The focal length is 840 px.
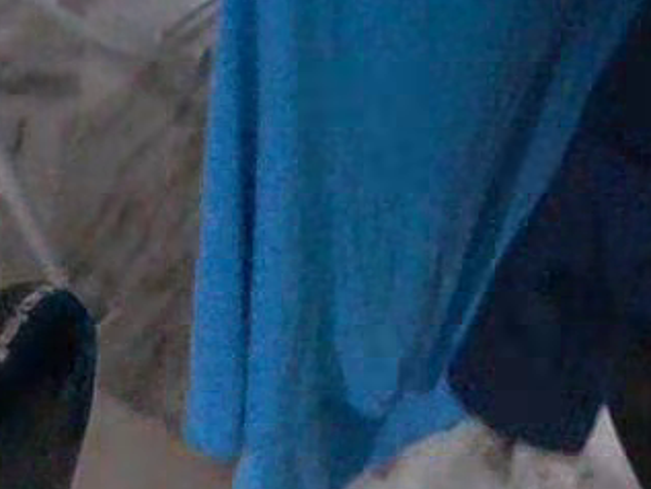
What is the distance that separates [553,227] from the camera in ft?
1.192

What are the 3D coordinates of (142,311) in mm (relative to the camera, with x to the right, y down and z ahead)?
(-204, 75, 924)

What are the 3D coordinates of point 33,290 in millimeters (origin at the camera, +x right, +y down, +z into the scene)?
(-31, 5, 87)

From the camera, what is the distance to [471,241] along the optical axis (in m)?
0.439

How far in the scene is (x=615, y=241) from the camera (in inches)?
13.82

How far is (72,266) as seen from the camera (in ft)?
3.148

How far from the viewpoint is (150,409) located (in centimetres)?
84.2

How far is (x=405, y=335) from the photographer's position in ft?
1.584

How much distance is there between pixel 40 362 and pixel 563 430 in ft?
1.226

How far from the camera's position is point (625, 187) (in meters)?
0.336

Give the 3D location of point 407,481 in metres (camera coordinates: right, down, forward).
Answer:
(0.081, 0.234, 0.815)

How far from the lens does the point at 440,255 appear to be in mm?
446

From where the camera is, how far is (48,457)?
0.272ft
